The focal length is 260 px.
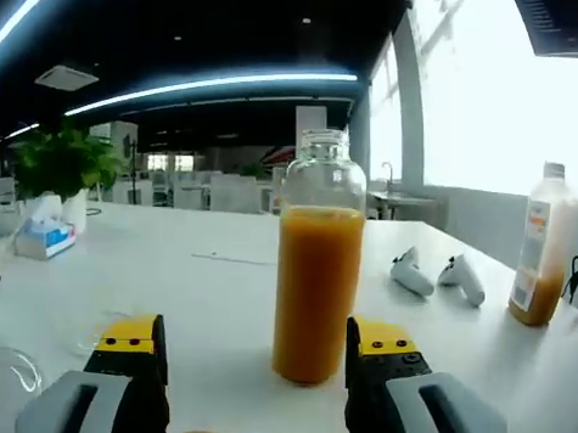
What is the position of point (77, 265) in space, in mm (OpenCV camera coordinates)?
(-395, 105, 361)

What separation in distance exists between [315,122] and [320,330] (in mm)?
5122

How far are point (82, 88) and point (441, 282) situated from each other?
5361mm

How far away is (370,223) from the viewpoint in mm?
963

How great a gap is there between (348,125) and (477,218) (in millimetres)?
4337

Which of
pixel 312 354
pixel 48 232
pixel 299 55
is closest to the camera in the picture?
pixel 312 354

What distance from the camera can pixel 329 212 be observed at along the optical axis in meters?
0.173

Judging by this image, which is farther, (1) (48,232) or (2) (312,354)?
(1) (48,232)

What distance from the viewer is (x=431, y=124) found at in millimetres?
1768

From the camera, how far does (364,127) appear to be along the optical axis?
4.267 m

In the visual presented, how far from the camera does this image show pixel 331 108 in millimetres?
5005

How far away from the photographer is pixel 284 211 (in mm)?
192

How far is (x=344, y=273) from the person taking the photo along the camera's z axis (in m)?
0.183

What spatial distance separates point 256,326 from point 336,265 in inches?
6.24

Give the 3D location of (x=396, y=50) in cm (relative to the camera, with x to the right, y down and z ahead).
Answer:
(127.5, -182.5, 229.9)

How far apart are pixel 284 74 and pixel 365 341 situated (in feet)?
13.914

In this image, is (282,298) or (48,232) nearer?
(282,298)

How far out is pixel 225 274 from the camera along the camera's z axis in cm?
43.9

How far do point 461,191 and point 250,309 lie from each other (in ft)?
5.128

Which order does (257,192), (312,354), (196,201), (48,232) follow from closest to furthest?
1. (312,354)
2. (48,232)
3. (257,192)
4. (196,201)

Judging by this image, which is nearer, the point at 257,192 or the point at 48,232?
the point at 48,232

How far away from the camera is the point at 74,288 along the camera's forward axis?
28.3 cm

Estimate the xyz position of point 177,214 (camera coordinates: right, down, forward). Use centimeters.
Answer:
(-44.6, -0.2, 96.6)
